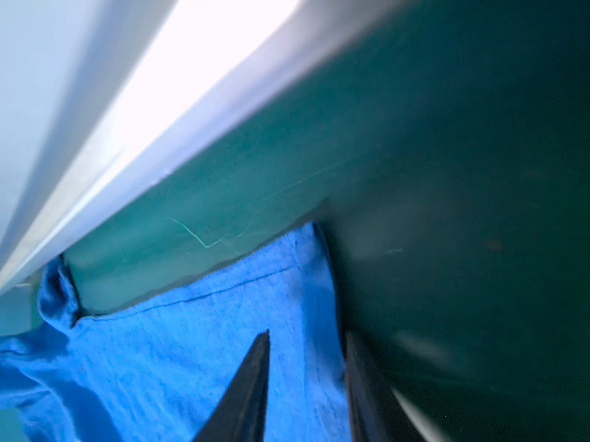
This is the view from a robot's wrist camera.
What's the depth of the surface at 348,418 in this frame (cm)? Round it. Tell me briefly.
About 10 centimeters from the camera.
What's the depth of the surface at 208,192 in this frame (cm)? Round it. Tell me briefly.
About 15 centimeters from the camera.
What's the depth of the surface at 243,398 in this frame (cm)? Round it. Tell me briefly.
About 7 centimeters from the camera.
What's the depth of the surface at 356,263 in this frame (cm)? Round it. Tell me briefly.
About 10 centimeters from the camera.
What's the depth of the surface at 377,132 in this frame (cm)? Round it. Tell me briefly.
About 9 centimeters from the camera.
